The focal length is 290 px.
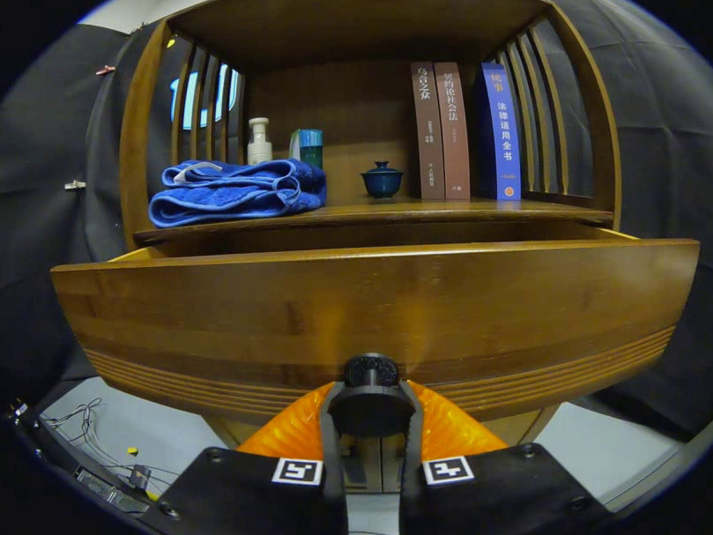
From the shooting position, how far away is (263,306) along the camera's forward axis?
132mm

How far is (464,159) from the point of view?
0.377 metres

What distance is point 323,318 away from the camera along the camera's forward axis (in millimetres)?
132

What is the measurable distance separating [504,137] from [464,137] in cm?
6.2

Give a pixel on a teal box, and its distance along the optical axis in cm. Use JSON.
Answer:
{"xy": [307, 147], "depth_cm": 41.9}

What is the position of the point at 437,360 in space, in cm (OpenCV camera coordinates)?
(4.0, 5.4, 13.4)

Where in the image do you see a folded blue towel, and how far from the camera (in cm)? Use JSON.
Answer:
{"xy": [234, 192], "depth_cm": 25.0}

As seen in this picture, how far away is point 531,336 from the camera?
0.129m

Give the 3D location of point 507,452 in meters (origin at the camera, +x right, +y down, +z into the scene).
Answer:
(0.044, 0.064, 0.060)

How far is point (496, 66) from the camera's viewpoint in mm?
300

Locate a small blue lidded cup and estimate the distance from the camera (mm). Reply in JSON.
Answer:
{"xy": [382, 180], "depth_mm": 442}

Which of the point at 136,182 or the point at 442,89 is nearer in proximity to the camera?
the point at 136,182

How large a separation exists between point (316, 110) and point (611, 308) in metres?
0.599

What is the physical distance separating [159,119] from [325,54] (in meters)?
0.749

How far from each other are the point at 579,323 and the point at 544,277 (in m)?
0.047

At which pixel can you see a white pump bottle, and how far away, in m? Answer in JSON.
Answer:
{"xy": [259, 142], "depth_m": 0.422}

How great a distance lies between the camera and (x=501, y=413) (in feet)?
0.451

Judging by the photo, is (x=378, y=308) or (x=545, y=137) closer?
(x=378, y=308)

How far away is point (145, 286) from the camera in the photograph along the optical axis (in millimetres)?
134

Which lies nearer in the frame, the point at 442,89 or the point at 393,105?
the point at 442,89

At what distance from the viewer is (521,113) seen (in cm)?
35.6
